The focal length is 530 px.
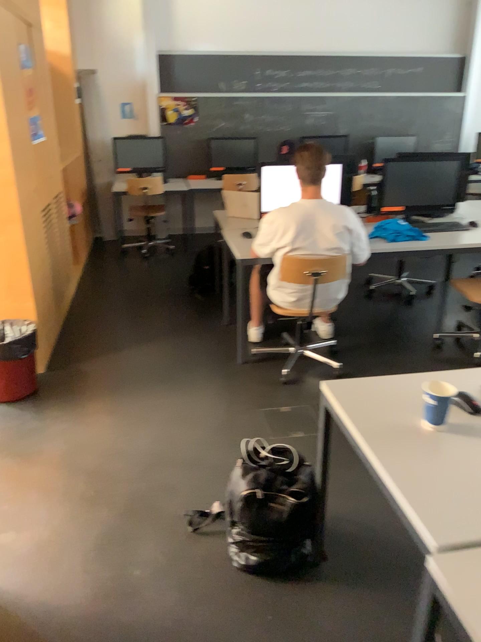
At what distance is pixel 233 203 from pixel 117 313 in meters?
1.53

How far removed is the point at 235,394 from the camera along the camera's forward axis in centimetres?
304

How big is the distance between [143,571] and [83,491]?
53 centimetres

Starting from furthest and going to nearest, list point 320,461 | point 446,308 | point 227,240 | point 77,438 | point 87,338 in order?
point 227,240, point 446,308, point 87,338, point 77,438, point 320,461

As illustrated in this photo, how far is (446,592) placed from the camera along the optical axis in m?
0.97

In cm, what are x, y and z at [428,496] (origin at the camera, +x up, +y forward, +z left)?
(-40, 118, -42)

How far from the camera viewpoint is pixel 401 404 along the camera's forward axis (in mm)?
1543

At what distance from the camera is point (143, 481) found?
2336 millimetres

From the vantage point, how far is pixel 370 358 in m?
3.38

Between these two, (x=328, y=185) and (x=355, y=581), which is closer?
(x=355, y=581)

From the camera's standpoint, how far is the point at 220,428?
8.88ft

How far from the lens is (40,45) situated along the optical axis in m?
3.35

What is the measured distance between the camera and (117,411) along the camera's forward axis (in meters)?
2.86

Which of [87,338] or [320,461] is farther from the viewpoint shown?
[87,338]

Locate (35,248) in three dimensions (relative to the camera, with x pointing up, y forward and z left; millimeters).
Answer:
(380, 3088, 1184)

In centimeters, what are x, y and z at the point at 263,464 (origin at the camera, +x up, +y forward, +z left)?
(-52, 185, -8)

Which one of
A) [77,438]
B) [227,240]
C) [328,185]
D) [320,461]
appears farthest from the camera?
[227,240]

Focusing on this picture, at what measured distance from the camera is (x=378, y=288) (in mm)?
4633

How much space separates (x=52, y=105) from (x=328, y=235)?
238 centimetres

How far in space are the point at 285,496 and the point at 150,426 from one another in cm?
112

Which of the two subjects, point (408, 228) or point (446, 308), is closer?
point (408, 228)

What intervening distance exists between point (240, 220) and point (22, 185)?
2.11 meters

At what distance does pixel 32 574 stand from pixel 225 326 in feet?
7.70
